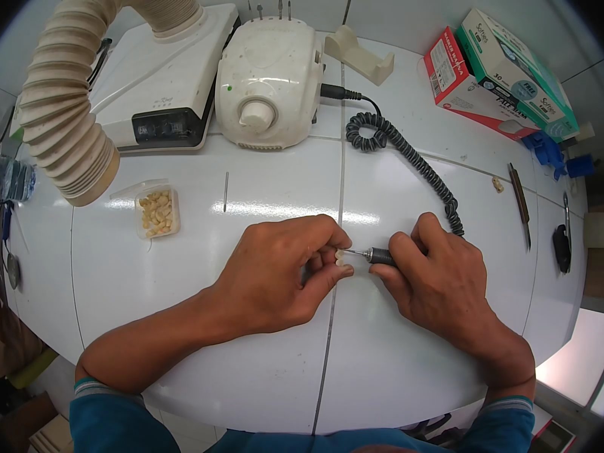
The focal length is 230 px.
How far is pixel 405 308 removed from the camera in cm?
20.7

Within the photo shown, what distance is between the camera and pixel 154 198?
22.3 cm

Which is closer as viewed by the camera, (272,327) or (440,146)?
(272,327)

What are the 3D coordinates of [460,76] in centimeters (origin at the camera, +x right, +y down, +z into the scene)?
(19.3, -18.4, 18.6)

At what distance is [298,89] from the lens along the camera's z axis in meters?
0.180

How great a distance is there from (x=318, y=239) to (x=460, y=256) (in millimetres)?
136

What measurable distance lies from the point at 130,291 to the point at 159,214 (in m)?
0.118

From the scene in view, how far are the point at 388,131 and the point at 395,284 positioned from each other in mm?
164

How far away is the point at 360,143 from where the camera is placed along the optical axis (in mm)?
238

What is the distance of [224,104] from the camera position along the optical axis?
185 millimetres

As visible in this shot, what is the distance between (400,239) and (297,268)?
0.103 metres

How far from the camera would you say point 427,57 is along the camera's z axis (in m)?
0.247

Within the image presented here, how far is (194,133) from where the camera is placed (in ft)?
0.635

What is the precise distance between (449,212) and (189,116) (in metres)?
0.301

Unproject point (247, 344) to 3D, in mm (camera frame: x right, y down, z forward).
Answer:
(-62, 133, 232)

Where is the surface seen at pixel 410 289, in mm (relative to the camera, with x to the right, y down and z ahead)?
(107, 61, 205)

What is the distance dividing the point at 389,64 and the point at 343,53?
0.206ft

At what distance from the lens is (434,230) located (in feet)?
0.639

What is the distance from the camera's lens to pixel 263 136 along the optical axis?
214 millimetres

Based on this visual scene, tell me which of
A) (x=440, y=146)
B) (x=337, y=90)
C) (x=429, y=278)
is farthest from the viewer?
(x=440, y=146)

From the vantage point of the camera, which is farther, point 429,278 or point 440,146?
point 440,146

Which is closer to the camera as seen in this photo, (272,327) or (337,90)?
(272,327)

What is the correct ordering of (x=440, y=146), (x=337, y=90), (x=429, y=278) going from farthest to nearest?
(x=440, y=146), (x=337, y=90), (x=429, y=278)
